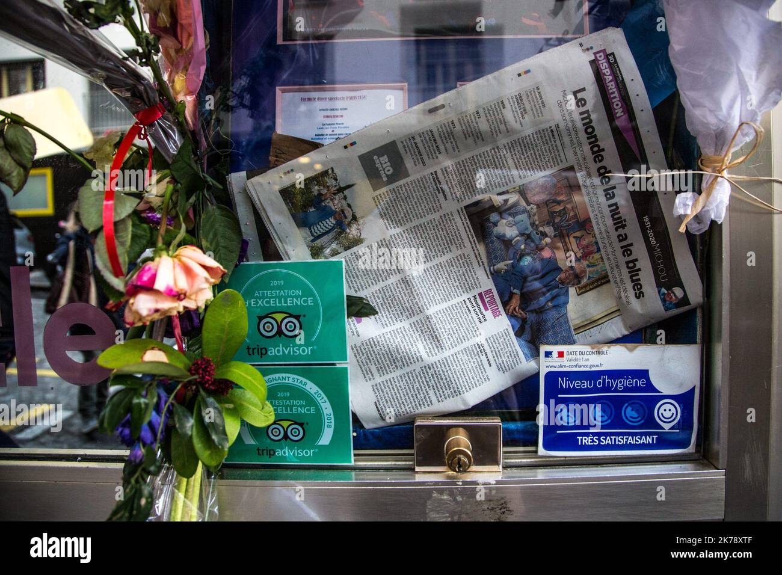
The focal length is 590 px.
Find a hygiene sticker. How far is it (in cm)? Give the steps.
Pixel: (618, 400)
Edge pixels: (539, 406), (696, 393)
Apparent span = √((696 - 539)² + (406 - 393)²) = 158 px
Actual span ≈ 15.9 cm
Distance from the camera = focal length × actual span / apparent span = 590 × 15.9 / 158 = 59.4 cm
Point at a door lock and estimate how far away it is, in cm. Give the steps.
Pixel: (458, 444)
Edge pixels: (415, 444), (501, 444)
Apparent span = 501 - 415 = 86 px
Actual span ≈ 8.5 cm
Distance from the camera = focal length × actual span / apparent span = 590 × 8.5 / 86 = 58.3 cm
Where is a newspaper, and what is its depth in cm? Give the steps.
Pixel: (491, 228)
Edge pixels: (347, 291), (660, 147)
Apparent span = √((660 - 347)² + (291 - 147)²) = 345 px
Actual span ≈ 33.8 cm
Distance from the camera = focal length × actual span / apparent span = 590 × 33.8 / 345 = 57.8 cm
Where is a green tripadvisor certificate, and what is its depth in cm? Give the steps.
Pixel: (300, 418)
Edge pixels: (242, 462), (347, 379)
Apparent span = √((347 - 242)² + (462 - 379)²) = 134 px
Actual span ≈ 13.5 cm
Distance from the camera = focal length × actual span / apparent span = 590 × 13.5 / 134 = 59.4 cm
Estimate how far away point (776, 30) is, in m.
0.530
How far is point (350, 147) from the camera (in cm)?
57.3
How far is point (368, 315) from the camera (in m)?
0.587
